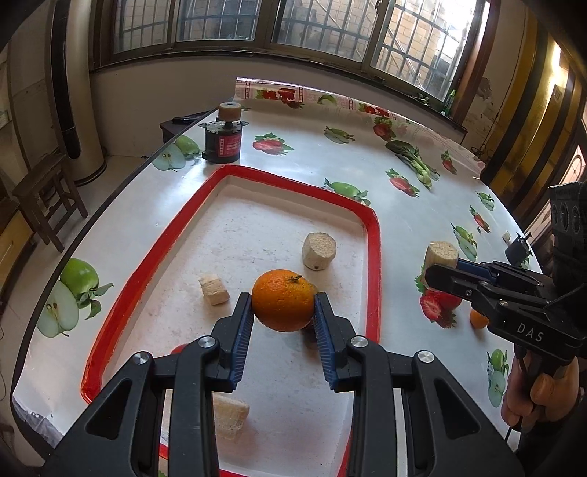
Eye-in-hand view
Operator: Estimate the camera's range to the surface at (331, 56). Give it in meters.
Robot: 0.984 meters
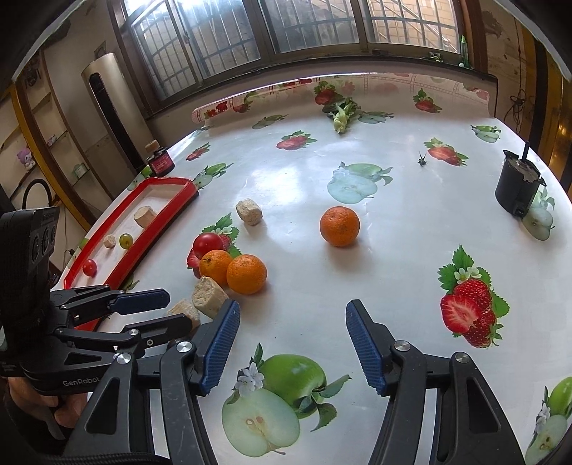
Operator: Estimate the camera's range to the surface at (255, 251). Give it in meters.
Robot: 0.222 meters
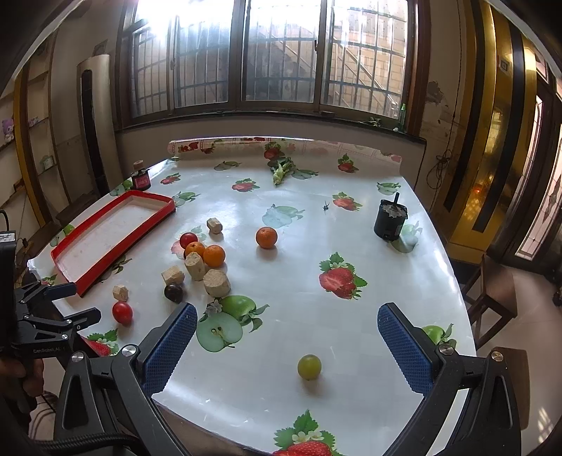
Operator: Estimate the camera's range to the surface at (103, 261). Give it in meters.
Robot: 0.277 meters
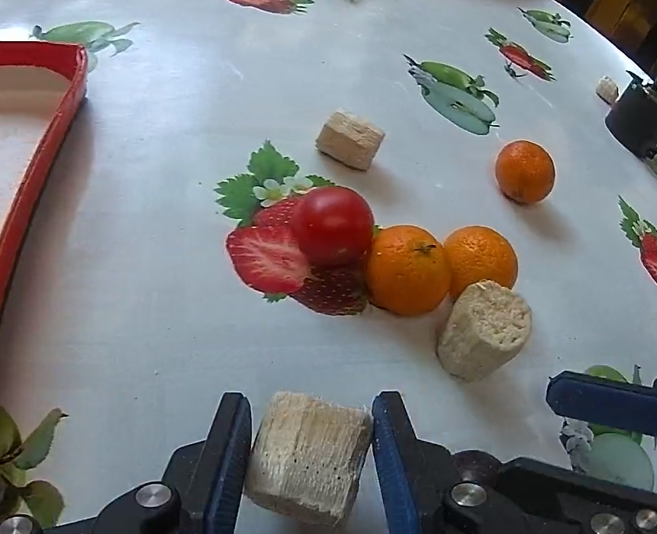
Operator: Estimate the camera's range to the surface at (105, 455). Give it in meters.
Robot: 0.124 meters
